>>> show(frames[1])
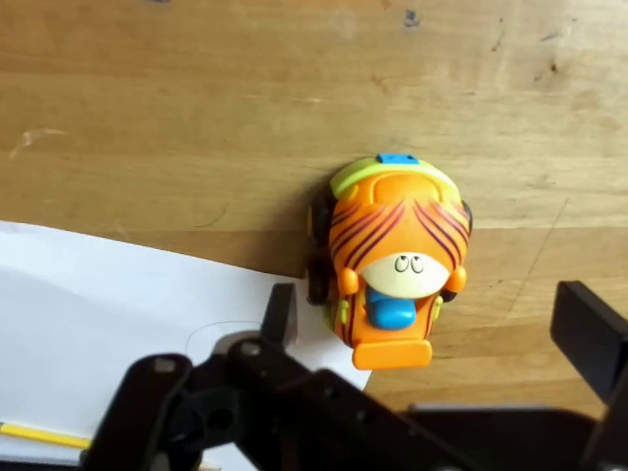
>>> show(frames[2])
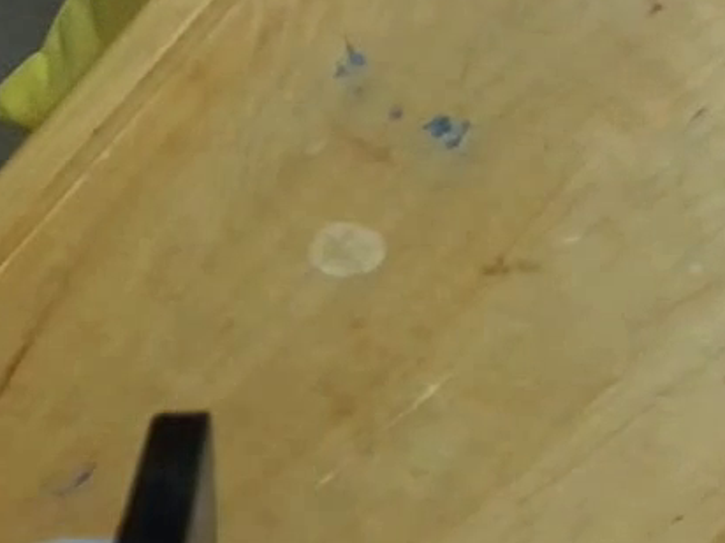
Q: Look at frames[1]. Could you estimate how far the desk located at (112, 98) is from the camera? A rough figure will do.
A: 26 cm
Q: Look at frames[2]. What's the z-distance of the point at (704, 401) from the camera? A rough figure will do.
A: 31 cm
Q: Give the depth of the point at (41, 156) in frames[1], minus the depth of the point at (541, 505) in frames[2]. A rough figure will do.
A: -6 cm
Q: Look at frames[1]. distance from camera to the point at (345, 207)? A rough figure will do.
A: 25 cm
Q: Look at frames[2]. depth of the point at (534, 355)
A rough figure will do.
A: 31 cm
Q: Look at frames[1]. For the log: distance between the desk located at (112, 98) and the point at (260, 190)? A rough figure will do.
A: 9 cm
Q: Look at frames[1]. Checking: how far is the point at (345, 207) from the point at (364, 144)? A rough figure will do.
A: 5 cm
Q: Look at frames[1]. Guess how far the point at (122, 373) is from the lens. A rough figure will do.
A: 34 cm
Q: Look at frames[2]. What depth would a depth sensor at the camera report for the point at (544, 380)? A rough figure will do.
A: 31 cm
